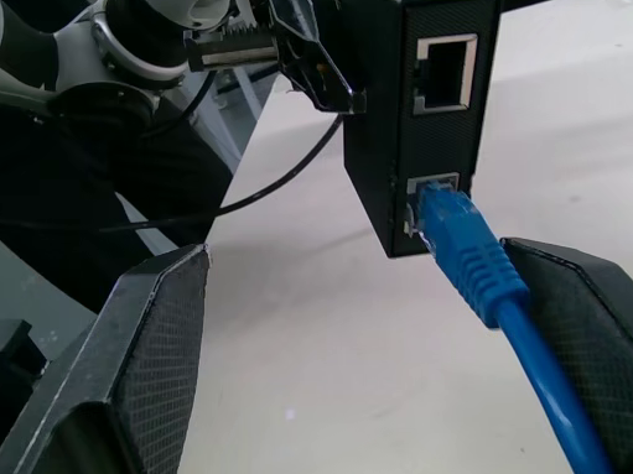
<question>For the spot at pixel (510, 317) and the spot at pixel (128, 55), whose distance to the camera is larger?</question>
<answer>spot at pixel (128, 55)</answer>
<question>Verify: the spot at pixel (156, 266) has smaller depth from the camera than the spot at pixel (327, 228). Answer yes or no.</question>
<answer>Yes</answer>
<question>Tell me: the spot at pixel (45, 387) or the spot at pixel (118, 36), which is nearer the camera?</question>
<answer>spot at pixel (45, 387)</answer>
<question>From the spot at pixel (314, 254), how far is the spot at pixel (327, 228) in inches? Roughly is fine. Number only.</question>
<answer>1</answer>
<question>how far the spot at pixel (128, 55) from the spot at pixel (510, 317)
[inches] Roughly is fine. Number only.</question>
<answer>11</answer>
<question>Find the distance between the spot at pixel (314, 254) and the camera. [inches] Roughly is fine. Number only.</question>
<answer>12</answer>
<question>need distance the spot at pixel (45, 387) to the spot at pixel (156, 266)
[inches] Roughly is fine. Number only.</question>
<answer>1</answer>
